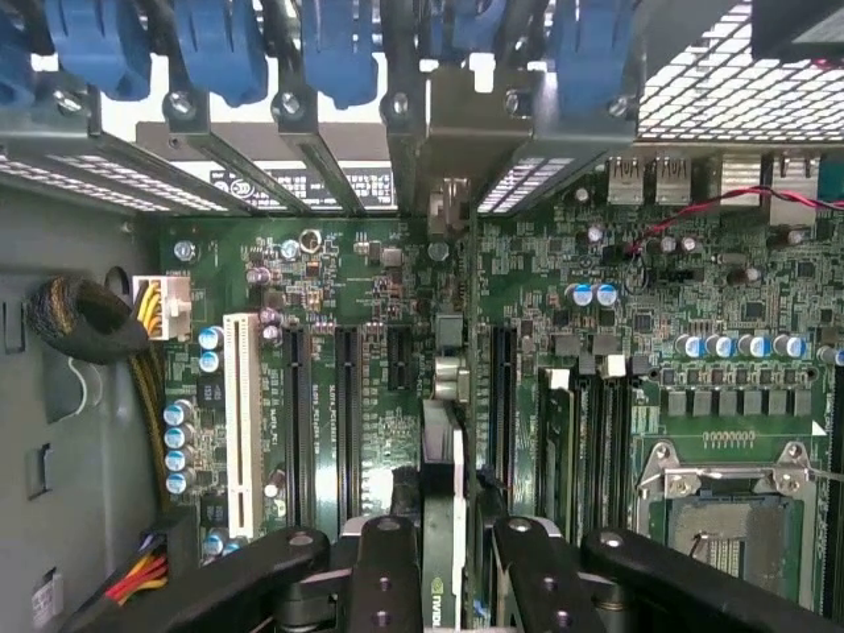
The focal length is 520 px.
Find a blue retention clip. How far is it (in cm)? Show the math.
Pixel: (336, 52)
Edges: (302, 54), (372, 54)
Size in the image = 372 - 302 = 70 px
Real size ≈ 1.1 cm
Distance = focal length × real size / size in the image = 520 × 1.1 / 70 = 8.2 cm
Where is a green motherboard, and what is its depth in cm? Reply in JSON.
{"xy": [633, 329], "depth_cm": 20.9}
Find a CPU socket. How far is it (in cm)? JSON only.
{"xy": [727, 521], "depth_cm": 21.4}
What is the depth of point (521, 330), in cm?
20.9
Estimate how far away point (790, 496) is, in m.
0.214
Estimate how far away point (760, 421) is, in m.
0.213
